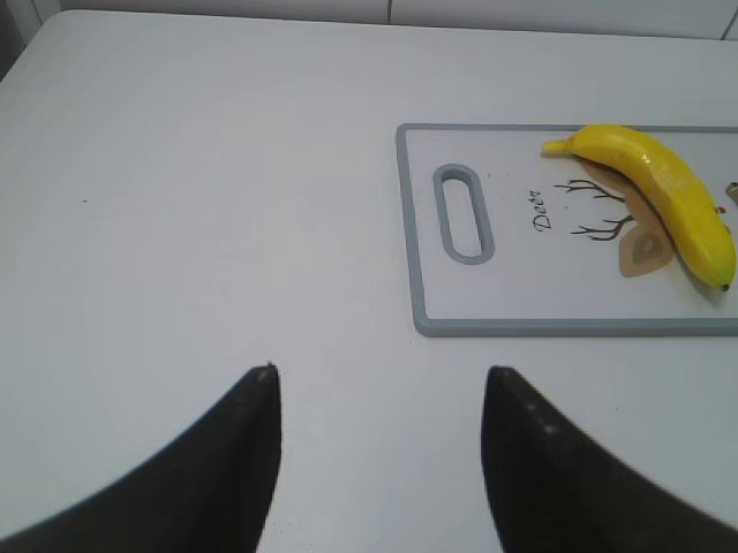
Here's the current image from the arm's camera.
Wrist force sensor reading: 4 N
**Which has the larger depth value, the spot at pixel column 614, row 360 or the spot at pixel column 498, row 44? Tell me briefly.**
The spot at pixel column 498, row 44 lies farther out.

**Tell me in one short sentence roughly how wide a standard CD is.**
A standard CD is about 12 centimetres across.

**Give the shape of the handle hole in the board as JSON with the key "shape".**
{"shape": "elongated oval"}

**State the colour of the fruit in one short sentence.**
The fruit is yellow.

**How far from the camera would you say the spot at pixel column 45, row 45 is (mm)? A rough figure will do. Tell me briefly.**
I'd estimate 599 mm.

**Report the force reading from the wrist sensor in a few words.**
4 N

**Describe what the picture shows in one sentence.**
A banana lies on a board with a deer design on a pale surface, with two dark gripper fingers at the bottom of the view.

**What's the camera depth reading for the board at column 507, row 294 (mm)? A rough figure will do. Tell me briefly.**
Close to 412 mm.

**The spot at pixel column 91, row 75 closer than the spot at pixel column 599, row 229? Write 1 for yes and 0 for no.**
0

